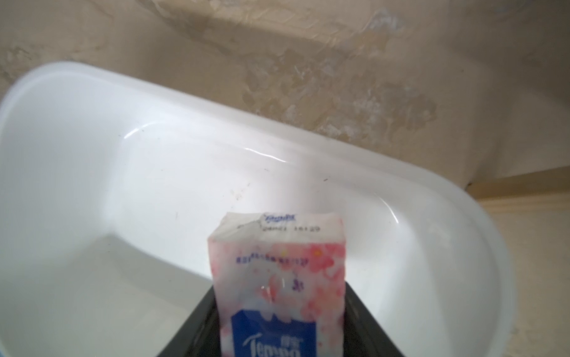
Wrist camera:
Which has more distance from the camera: pixel (241,281) or pixel (204,232)? Use a full sentence. Of the two, pixel (204,232) and pixel (241,281), the farther is pixel (204,232).
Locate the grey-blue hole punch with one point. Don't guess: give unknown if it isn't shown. unknown
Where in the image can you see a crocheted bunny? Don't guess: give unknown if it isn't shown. unknown
I'd like to know which is nearer the camera: pixel (184,344) or pixel (293,5). Use a full sentence. Looking at pixel (184,344) and pixel (293,5), what sits nearer the lens is pixel (184,344).
distance camera the white storage box near (81,133)
Use a full sentence. Don't guess: give unknown if it isn't shown. From where the picture was taken, the white storage box near (81,133) is about 5.4 in away.
